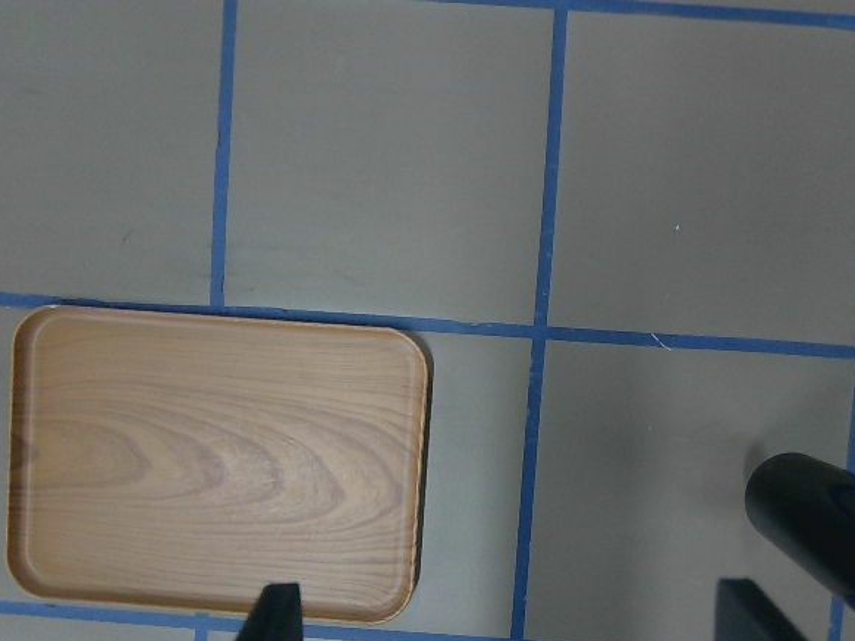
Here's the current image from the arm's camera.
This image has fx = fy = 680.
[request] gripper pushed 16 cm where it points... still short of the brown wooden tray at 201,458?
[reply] Yes
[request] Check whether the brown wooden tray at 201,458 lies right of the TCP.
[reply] No
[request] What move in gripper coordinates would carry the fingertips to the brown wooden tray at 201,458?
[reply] 20.5 cm left, 6.2 cm down and 35.0 cm forward
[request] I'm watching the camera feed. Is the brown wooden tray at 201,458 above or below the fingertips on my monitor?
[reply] Above
